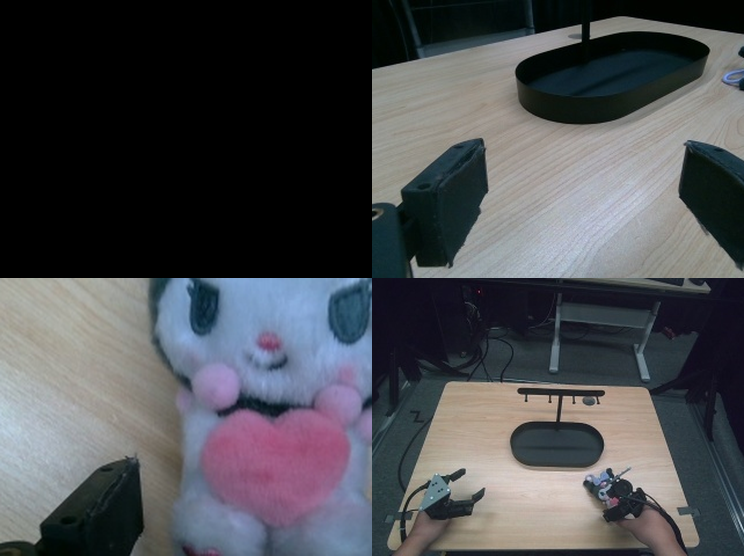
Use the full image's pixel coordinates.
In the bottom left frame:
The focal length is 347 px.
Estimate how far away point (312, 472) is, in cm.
7.0
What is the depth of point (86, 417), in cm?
11.3
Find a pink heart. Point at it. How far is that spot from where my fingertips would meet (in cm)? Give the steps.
Where the fingertips would meet: at (257, 488), depth ≈ 11.2 cm
Pink heart: at (275, 448), depth ≈ 6.9 cm
Ahead = object depth − fingertip depth = 6.9 − 11.2 = -4.3 cm
Right of the fingertips ≈ 0.0 cm
Down from the fingertips ≈ -1.0 cm
Straight-line distance = √(ahead² + right² + down²) = √((-4.3)² + 0.0² + (-1.0)²) = 4.4 cm
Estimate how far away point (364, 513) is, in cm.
7.1
